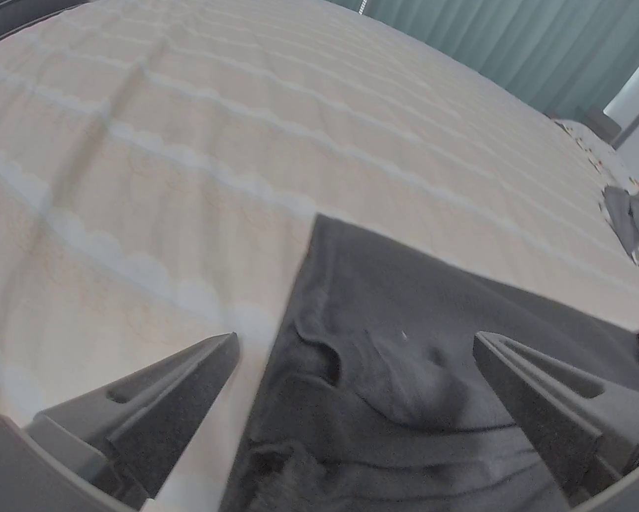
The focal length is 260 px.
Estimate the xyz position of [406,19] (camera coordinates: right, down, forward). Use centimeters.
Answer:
(43.9, -126.7, 97.1)

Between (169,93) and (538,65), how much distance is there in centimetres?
181.6

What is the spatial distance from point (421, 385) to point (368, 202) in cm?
11.8

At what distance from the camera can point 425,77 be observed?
41.0 centimetres

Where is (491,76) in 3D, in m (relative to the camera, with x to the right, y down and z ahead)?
(0.997, -1.029, 1.055)

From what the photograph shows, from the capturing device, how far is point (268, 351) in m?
0.11

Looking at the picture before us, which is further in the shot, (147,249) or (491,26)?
(491,26)

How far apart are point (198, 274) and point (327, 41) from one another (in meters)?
0.46

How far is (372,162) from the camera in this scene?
19.8cm

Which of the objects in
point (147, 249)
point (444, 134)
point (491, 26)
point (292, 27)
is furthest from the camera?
point (491, 26)

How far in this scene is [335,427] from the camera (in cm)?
9.3

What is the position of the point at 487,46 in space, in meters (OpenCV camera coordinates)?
(0.918, -1.140, 0.932)

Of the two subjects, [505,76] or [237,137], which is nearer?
[237,137]

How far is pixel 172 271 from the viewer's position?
0.385 feet

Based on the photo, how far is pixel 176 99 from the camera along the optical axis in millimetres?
174

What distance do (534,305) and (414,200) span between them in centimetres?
13.2

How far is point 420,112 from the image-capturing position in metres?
0.29

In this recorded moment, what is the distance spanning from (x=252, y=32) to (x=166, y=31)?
0.13 metres

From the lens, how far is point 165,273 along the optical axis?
116 millimetres

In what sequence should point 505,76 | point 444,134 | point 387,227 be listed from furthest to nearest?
point 505,76 > point 444,134 > point 387,227

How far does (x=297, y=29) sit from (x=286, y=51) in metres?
0.16

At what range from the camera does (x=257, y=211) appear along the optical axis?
0.15 metres

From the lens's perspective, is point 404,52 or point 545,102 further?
point 545,102
